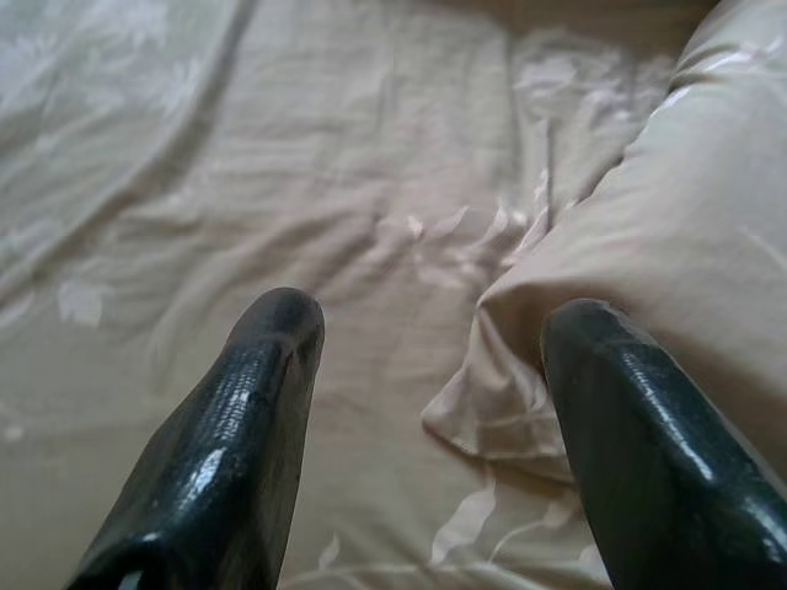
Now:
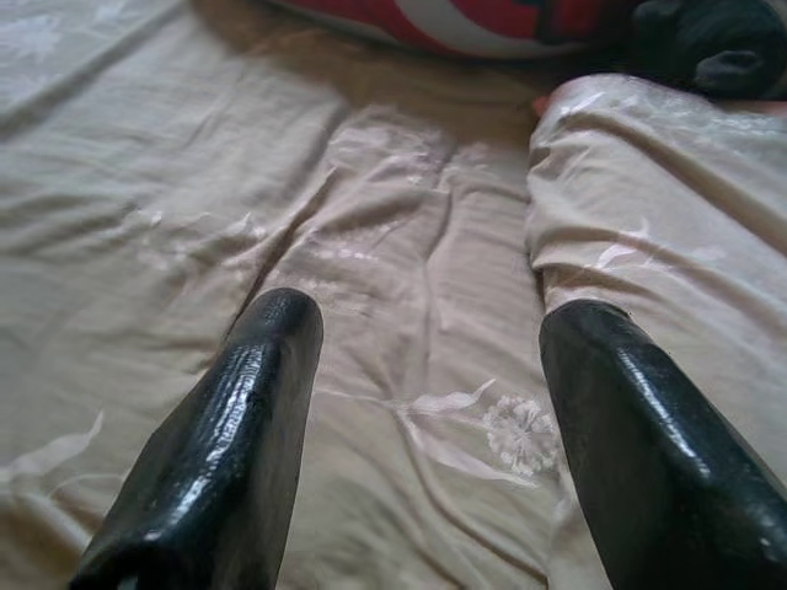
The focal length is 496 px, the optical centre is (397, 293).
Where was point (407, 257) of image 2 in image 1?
hidden
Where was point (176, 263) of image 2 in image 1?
[467, 276]
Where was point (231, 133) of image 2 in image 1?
[418, 98]
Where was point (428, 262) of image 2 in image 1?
hidden
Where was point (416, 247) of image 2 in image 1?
hidden
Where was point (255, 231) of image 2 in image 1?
[515, 218]
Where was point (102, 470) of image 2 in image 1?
[524, 520]
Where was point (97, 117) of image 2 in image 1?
[268, 109]
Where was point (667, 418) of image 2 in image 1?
on the gripper
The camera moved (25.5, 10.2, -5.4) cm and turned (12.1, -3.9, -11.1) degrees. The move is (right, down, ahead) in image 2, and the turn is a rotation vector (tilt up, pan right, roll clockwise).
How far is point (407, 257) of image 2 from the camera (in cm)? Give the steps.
Same point in image 1: hidden, so can't triangulate
Estimated depth ≈ 47.6 cm
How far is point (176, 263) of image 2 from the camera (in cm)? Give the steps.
Same point in image 1: (467, 276)
Lens distortion: small
Without the rotation = (467, 276) rotated by (-12.1, 3.9, 11.1) degrees = (495, 399)
Parallax in x = 495 - 176 = 319 px
Pixels from centre = 495 - 397 = 98 px
Depth = (focal length × move right - pixels from centre × move ahead) / parallax = (496 × 25.5 - 98 × (-5.4)) / 319 = (12648 - (-529.2)) / 319 = 13177.2 / 319 = 41.3 cm
